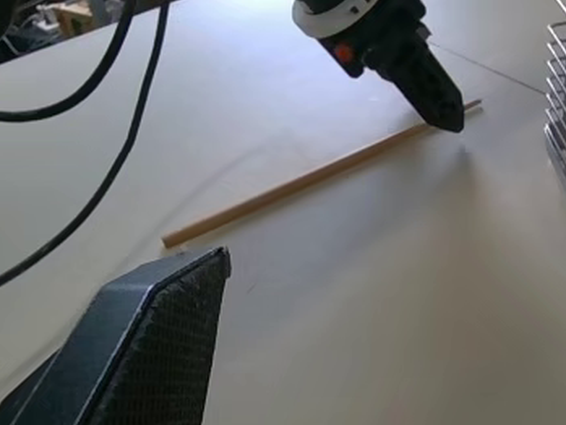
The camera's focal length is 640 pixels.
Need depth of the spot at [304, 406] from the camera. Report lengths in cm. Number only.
27.7
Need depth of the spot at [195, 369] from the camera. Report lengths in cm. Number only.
8.7
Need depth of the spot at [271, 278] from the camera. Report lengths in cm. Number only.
35.1
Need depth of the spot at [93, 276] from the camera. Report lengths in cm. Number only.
38.7
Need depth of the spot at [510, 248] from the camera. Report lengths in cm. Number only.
32.5
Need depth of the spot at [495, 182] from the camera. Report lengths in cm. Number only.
37.2
